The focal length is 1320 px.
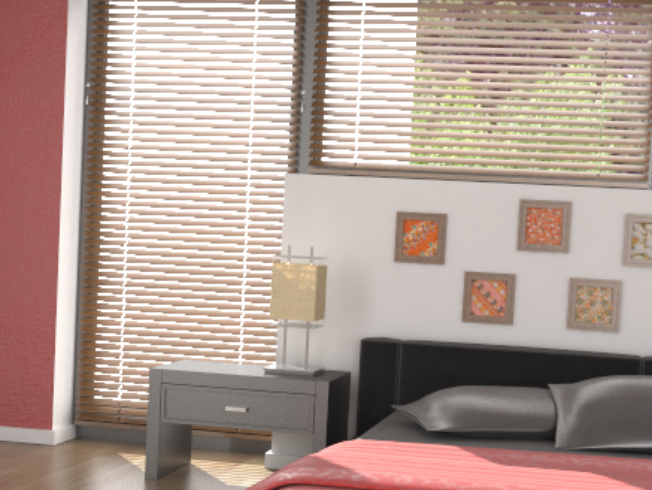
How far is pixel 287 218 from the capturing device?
17.6 feet

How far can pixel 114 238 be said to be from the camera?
589 centimetres

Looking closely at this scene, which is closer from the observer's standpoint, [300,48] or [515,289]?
[515,289]

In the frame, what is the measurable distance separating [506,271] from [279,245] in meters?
1.03

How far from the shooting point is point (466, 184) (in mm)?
5207

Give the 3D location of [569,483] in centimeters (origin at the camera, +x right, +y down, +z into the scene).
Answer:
(63, 62, 338)

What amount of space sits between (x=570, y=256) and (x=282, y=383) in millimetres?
1225

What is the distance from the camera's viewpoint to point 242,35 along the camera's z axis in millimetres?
5702

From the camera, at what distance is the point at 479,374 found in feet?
16.4

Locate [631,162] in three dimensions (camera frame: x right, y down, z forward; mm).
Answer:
(1235, -334, 5325)

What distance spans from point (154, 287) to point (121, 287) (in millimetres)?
191

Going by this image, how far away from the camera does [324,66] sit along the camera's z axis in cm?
567

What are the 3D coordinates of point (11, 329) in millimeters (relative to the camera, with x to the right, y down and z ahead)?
(-1354, 365, 5741)

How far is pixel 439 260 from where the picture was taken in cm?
522

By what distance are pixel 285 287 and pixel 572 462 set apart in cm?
159

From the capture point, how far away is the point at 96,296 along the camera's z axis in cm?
585

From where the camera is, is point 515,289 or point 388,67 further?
point 388,67

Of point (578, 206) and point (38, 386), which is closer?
point (578, 206)

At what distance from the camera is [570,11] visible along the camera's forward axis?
538 centimetres

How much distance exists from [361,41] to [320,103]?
0.31 meters

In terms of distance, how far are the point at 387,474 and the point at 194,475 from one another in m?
1.92
